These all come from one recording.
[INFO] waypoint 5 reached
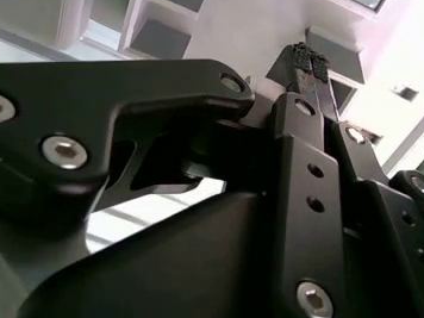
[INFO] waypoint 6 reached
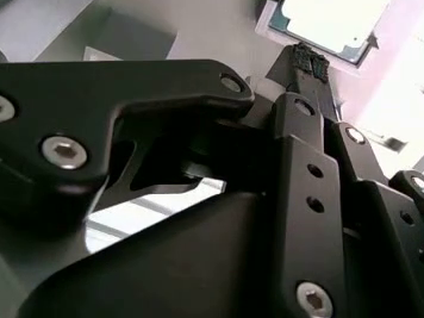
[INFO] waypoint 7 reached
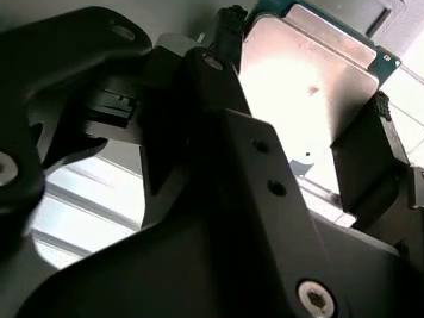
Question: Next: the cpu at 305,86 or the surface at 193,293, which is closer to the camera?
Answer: surface at 193,293

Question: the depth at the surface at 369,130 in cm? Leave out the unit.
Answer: 14.4

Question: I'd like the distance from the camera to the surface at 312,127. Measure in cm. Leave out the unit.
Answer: 15.5

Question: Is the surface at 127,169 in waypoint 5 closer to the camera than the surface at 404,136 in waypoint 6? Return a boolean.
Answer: True

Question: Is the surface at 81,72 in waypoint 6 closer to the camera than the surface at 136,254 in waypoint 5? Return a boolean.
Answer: False

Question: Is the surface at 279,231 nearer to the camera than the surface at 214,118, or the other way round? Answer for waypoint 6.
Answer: surface at 279,231

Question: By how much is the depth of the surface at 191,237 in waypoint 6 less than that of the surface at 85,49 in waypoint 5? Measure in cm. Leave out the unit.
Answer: 22.7

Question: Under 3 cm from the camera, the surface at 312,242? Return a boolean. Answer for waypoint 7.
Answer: False

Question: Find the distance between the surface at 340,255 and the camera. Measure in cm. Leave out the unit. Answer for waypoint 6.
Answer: 8.0

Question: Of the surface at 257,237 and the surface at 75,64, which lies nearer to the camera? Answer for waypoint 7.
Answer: surface at 257,237

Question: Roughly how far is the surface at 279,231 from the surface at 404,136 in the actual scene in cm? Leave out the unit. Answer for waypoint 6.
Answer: 21.5

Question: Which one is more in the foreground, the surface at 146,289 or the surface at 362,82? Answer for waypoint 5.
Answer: surface at 146,289

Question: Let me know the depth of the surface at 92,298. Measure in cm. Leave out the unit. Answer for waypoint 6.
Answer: 6.3

